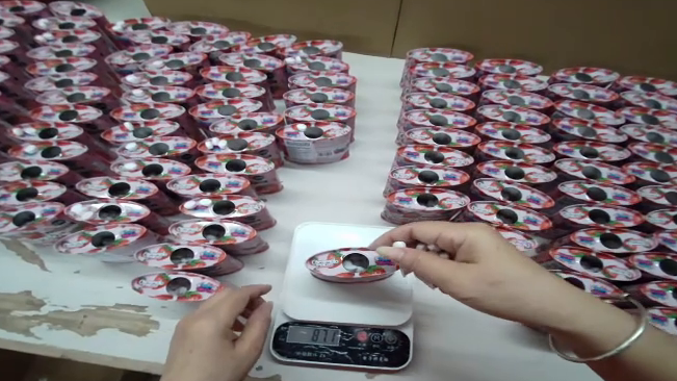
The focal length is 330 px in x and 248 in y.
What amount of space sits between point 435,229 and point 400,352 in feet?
0.662

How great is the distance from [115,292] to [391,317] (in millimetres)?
317

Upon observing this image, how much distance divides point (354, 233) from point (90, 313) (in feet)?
1.074

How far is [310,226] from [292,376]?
215mm

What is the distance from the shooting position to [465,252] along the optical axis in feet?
0.650

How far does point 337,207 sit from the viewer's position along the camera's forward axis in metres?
0.423

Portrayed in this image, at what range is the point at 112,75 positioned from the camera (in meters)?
0.517

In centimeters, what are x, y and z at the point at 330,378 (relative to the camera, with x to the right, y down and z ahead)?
(-0.8, 26.0, 30.0)

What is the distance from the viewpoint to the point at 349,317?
0.309 metres

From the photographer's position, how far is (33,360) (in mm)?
865

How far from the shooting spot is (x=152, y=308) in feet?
1.150

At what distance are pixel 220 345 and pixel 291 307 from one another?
0.105 meters

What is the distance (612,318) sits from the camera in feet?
0.517

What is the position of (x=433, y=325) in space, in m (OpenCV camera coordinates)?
(0.106, 0.198, 0.329)

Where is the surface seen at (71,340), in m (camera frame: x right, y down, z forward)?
(-0.296, 0.219, 0.333)

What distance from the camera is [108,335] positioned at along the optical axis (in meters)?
0.335

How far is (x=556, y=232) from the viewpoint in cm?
37.2
